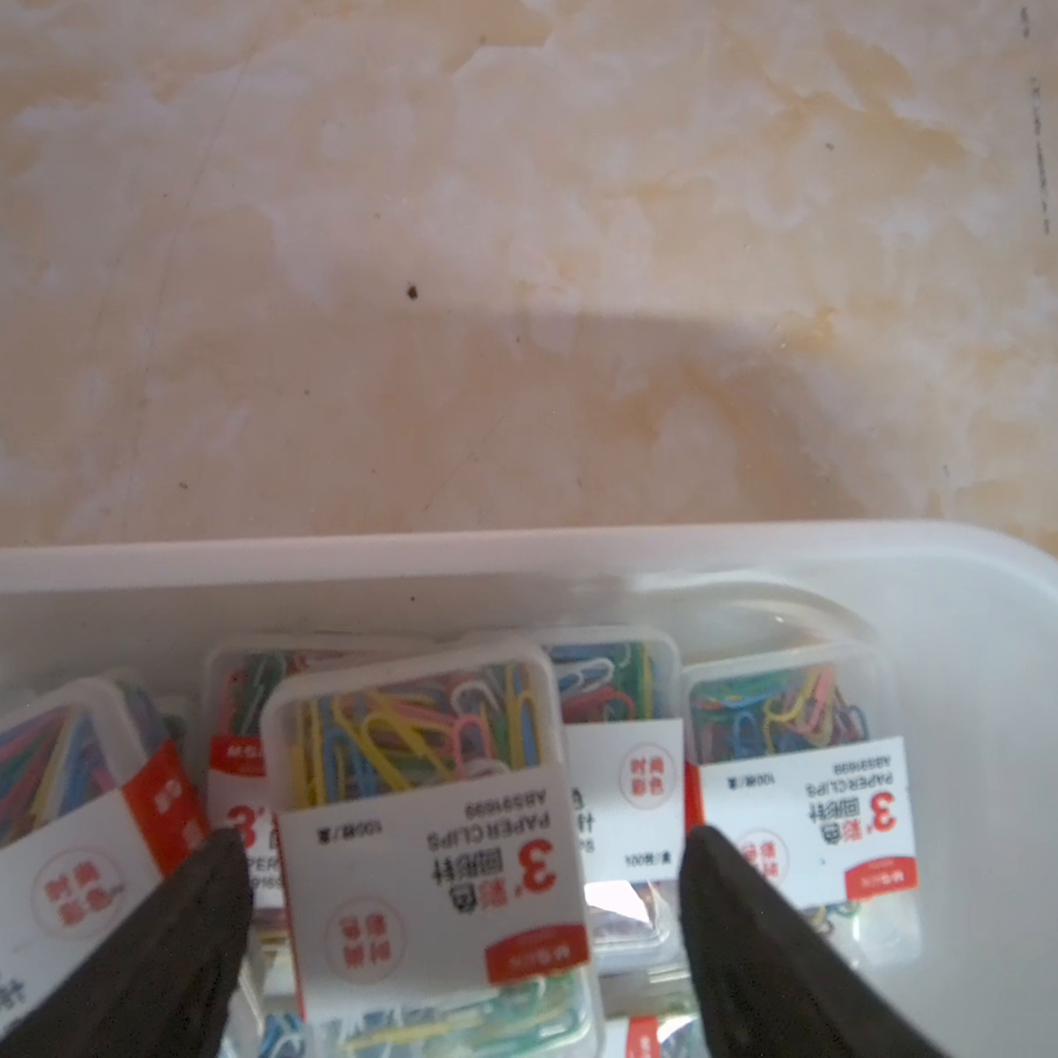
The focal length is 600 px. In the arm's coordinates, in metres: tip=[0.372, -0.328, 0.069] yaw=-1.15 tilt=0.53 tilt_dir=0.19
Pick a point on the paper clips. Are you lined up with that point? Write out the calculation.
Paper clips: pixel (421, 778)
Where the gripper would land: (457, 847)
Gap right in the picture ≈ -0.005 m
Gap up in the picture ≈ 0.010 m
Picture right, in the arm's axes = (cos(yaw), sin(yaw)) = (cos(-1.15), sin(-1.15)) = (0.408, -0.913)
Picture up, in the arm's axes = (-sin(yaw), cos(yaw)) = (0.913, 0.408)
Move = gap right × picture right + gap up × picture up = -0.005 × (0.408, -0.913) + 0.010 × (0.913, 0.408) = (0.007, 0.009) m
Target = tip + move = (0.372, -0.328) + (0.007, 0.009) = (0.379, -0.319) m
Length of the move = √(0.007² + 0.009²) = 0.011 m
Lined up (within 0.02 m)? 0.011 < 0.02, so yes
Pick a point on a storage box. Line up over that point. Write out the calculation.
Storage box: pixel (979, 587)
Where the gripper would land: (457, 847)
Gap right in the picture ≈ 0.091 m
Gap up in the picture ≈ 0.040 m
Picture right, in the arm's axes = (cos(yaw), sin(yaw)) = (cos(-1.15), sin(-1.15)) = (0.408, -0.913)
Picture up, in the arm's axes = (-sin(yaw), cos(yaw)) = (0.913, 0.408)
Move = gap right × picture right + gap up × picture up = 0.091 × (0.408, -0.913) + 0.040 × (0.913, 0.408) = (0.074, -0.067) m
Target = tip + move = (0.372, -0.328) + (0.074, -0.067) = (0.446, -0.395) m
Length of the move = √(0.074² + (-0.067)²) = 0.100 m
Lined up before the move (within 0.02 m)? 0.100 ≥ 0.02, so no
